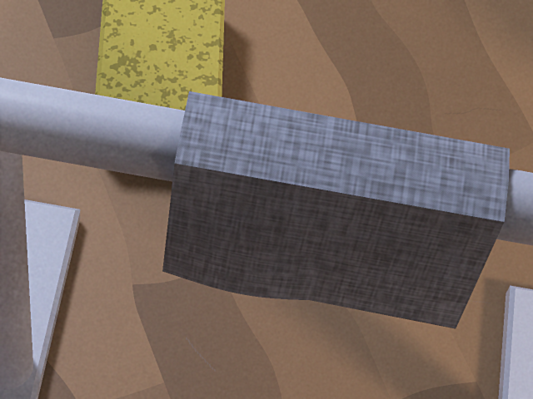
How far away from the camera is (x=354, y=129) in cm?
47.8

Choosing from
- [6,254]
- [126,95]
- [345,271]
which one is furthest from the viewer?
[126,95]

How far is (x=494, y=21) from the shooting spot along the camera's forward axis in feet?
2.56

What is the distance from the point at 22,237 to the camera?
0.54 meters

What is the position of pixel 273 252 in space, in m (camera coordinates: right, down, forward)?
(0.002, 0.017, 0.499)

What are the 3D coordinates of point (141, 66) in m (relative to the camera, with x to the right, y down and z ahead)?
(-0.056, -0.060, 0.698)

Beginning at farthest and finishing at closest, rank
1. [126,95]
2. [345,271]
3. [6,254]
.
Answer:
1. [126,95]
2. [6,254]
3. [345,271]

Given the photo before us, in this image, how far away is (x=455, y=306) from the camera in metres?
0.51

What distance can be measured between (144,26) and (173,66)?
0.99 inches

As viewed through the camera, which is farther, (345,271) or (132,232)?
(132,232)

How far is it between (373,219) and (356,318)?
217mm

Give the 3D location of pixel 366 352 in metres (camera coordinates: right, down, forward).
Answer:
(0.043, 0.067, 0.681)

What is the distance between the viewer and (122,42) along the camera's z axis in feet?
2.31

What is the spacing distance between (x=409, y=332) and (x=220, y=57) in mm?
150

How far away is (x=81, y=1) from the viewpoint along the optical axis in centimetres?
75.9

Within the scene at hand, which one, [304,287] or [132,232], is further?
[132,232]

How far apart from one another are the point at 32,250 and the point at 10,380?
0.07 m

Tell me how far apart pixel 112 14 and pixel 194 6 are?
0.04 m

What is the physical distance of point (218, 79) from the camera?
0.70m

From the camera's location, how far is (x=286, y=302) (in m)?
0.69

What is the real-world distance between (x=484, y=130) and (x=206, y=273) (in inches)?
10.53

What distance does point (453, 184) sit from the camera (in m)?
0.47
